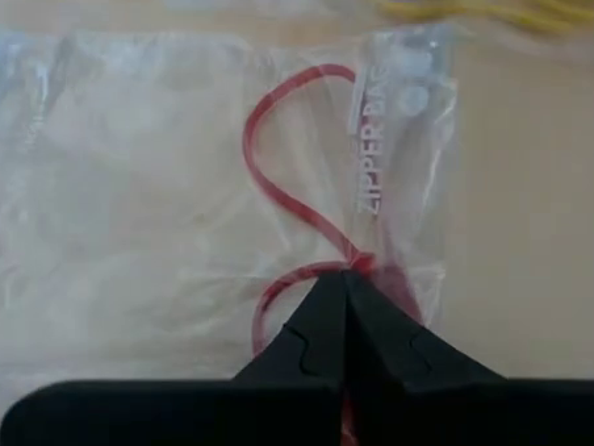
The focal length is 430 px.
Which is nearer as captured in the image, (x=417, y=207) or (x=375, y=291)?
(x=375, y=291)

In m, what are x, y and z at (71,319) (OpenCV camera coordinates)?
(-0.061, 0.026, 0.115)

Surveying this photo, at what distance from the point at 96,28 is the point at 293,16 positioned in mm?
65

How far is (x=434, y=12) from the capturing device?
0.133 m

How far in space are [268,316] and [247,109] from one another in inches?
2.42

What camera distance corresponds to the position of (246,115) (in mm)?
128

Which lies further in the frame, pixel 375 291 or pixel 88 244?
pixel 88 244

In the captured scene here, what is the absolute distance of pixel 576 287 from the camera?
10.7 centimetres

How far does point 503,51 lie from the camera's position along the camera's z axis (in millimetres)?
128

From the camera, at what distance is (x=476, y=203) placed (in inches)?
4.53

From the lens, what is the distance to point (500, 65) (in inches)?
5.00

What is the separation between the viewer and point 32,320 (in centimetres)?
11.5

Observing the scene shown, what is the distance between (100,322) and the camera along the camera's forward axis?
114 millimetres

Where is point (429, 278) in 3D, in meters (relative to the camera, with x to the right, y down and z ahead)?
(0.034, 0.014, 0.111)

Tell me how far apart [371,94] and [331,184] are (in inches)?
1.22

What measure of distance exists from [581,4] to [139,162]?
0.143 metres

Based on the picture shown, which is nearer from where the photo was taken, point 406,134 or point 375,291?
point 375,291

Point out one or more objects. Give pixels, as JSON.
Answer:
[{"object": "clear zipper bag", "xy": [141, 207]}, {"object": "red rubber band", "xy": [251, 154]}]
